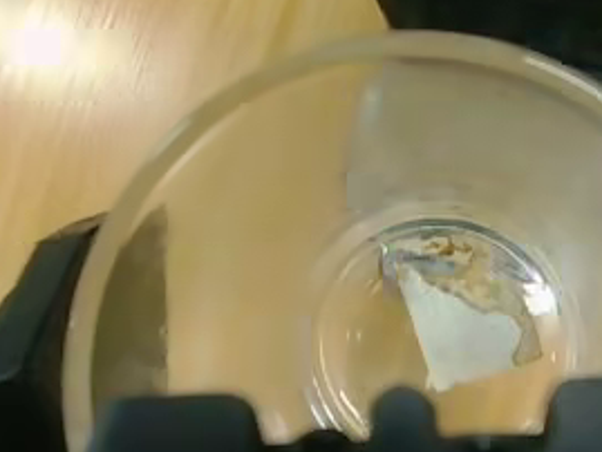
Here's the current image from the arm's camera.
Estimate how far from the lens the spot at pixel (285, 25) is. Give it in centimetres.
Roughly 25.4cm from the viewpoint.

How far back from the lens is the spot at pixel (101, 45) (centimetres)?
Somewhere near 28.1cm.

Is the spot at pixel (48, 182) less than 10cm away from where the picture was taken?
no

